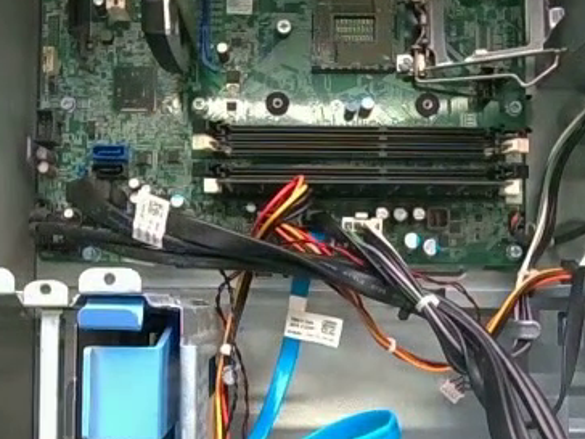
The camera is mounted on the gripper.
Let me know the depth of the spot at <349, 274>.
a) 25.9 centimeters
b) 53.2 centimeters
a
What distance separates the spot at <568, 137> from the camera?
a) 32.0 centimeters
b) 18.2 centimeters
a
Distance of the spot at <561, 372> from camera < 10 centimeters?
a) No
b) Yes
a
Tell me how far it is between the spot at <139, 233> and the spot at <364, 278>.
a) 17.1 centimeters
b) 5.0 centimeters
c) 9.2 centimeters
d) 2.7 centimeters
c
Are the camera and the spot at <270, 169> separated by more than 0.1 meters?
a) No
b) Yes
b
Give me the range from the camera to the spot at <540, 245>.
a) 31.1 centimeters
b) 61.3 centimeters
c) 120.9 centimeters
a
